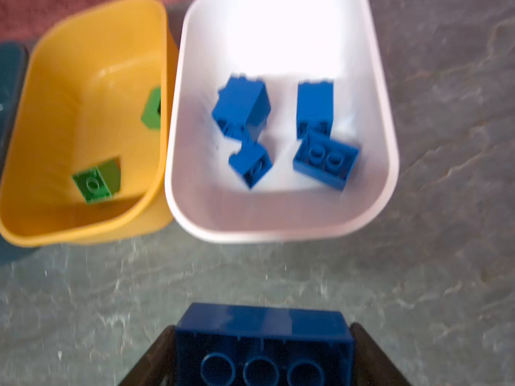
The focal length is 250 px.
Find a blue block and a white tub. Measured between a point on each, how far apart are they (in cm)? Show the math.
Blue block: at (325, 159), depth ~ 21.6 cm
White tub: at (286, 35), depth ~ 28.2 cm
Difference in the image plane ~ 14.4 cm
Depth difference = 28.2 - 21.6 = 6.6 cm
Straight-line distance = sqrt(difference in the image plane**2 + depth difference**2) = sqrt(14.4**2 + 6.6**2) = 15.8 cm
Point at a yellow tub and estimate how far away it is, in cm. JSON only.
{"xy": [106, 55], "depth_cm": 31.3}
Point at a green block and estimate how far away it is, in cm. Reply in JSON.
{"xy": [97, 182], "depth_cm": 25.3}
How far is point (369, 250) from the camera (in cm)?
20.6
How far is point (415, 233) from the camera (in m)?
0.20
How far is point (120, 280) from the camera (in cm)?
24.3
